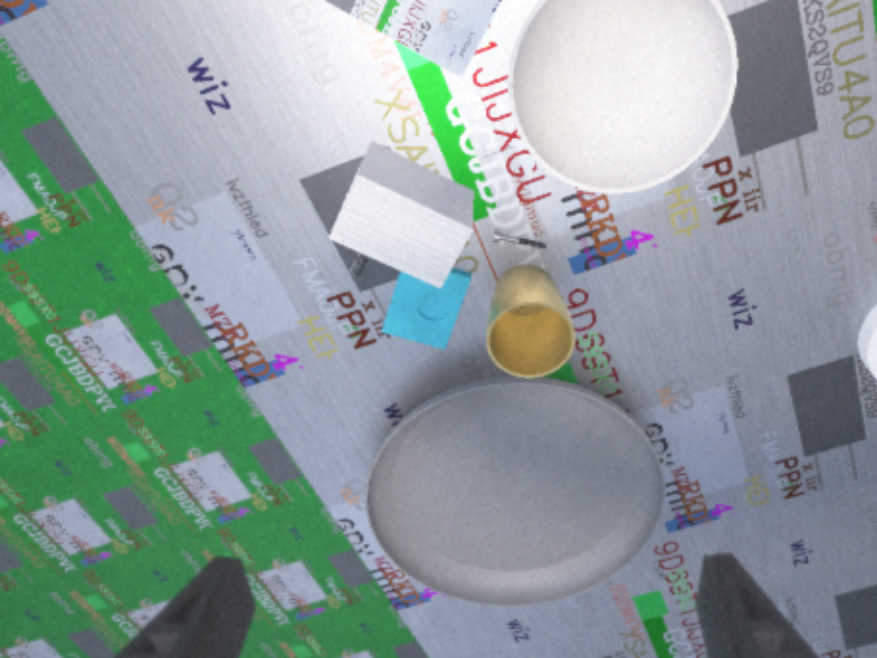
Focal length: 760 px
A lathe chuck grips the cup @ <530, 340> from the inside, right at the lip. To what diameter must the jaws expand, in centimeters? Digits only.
5.4
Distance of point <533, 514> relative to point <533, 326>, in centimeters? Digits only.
19.6
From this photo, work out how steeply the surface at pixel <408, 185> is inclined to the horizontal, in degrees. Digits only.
90
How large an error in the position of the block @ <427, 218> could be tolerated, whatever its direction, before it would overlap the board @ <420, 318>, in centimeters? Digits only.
1.4
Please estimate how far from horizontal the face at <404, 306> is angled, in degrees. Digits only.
0
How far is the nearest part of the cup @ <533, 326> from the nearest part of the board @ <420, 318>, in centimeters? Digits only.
1.8
